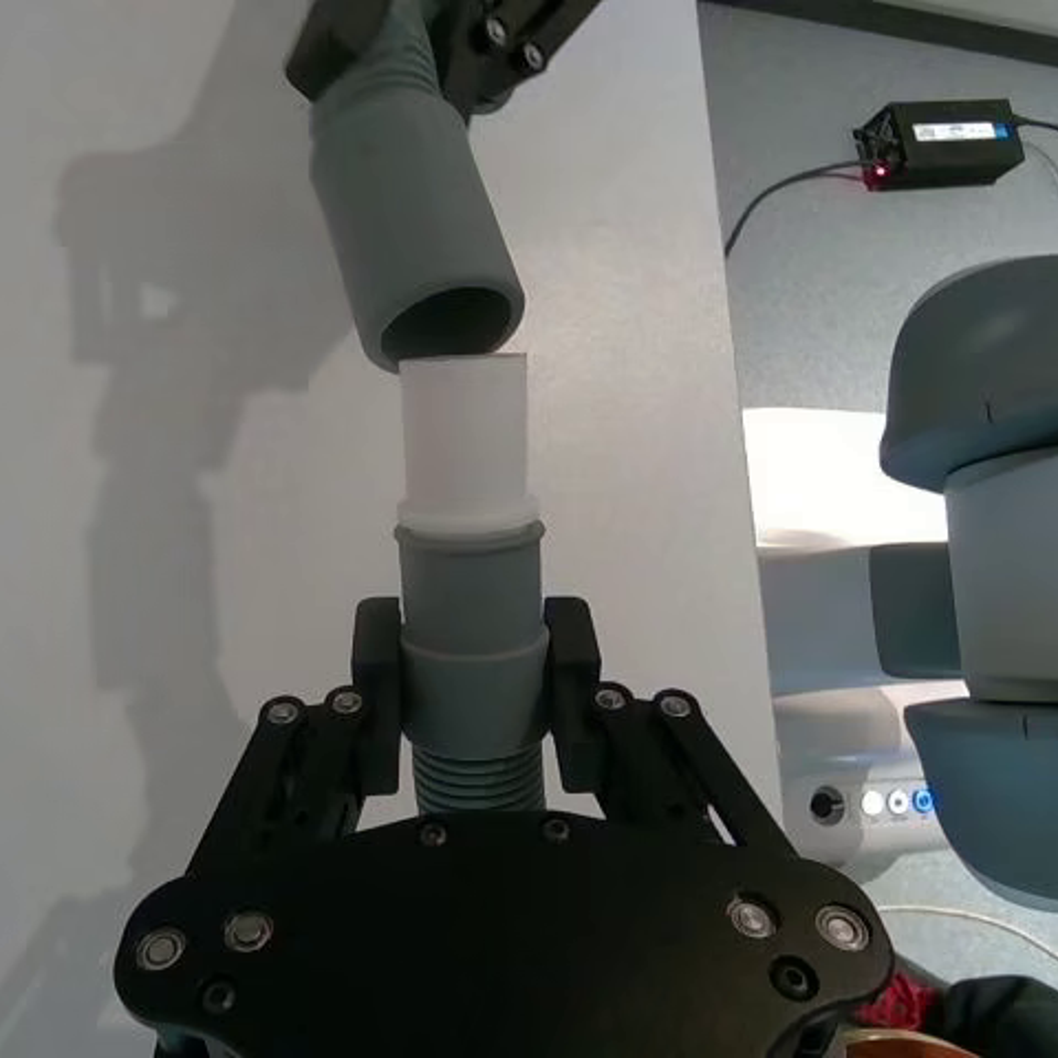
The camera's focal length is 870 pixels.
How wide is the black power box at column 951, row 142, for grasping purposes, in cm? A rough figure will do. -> roughly 12 centimeters
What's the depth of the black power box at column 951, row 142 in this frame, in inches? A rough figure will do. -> 50 inches from the camera.
